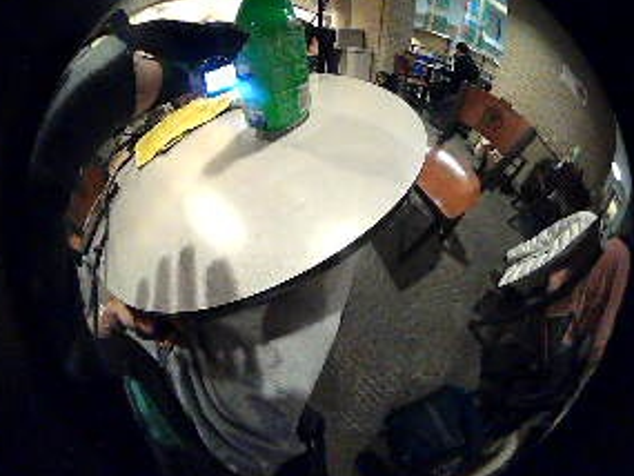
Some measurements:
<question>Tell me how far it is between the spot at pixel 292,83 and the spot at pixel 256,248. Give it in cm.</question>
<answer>17.9 cm</answer>
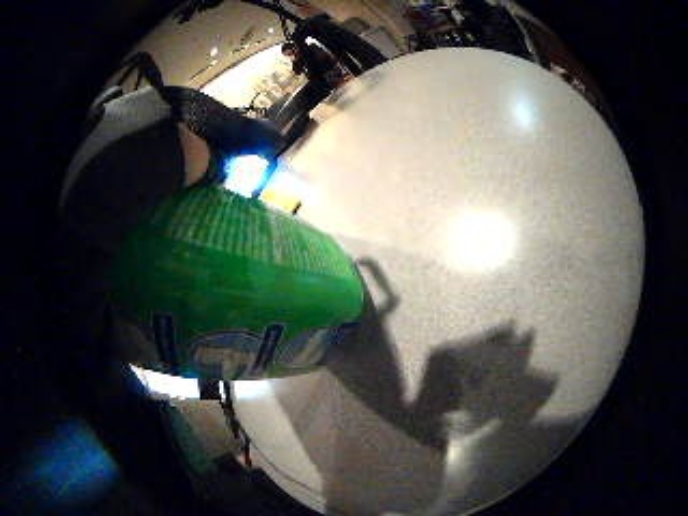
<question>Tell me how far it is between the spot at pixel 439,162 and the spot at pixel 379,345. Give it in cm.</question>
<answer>10.6 cm</answer>
